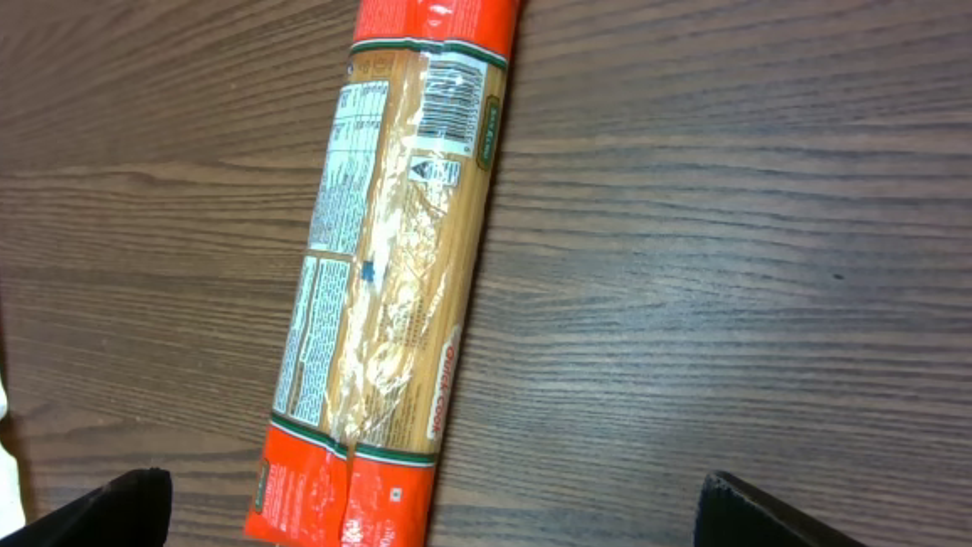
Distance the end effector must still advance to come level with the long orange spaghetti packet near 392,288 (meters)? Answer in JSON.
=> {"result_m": 0.147}
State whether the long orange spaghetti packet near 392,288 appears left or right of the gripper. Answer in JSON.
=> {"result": "left"}
